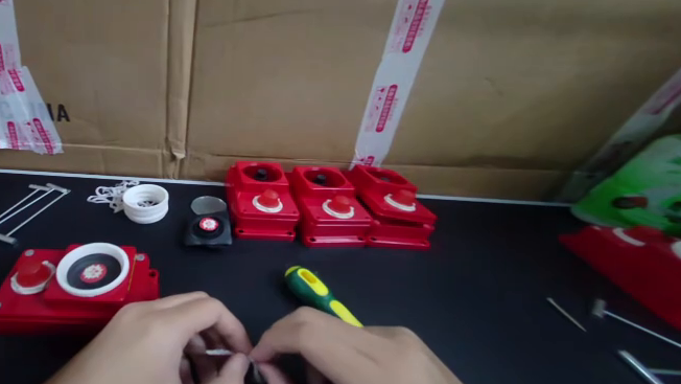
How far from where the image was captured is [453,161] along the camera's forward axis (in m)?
0.567

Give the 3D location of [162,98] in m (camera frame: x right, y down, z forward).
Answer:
(-0.195, -0.139, 0.331)

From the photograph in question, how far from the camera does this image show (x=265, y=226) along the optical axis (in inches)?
15.26

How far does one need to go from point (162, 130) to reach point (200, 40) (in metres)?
0.156

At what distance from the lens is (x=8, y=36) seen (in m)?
0.205

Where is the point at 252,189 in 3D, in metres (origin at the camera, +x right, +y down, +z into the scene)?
(-0.096, 0.001, 0.391)

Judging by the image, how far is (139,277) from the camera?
262 millimetres

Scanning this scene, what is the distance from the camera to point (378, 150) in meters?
0.503

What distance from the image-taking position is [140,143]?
0.372 meters

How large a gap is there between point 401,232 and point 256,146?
0.677 feet

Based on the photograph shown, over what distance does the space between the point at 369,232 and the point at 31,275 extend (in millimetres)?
342

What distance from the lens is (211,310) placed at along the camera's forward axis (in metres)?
0.225

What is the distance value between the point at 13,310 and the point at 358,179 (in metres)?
0.391

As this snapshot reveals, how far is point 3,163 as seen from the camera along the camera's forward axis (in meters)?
0.322

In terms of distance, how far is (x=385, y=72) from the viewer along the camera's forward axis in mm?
406

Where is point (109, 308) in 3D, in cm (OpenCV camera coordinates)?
(-15.6, 11.5, 21.9)
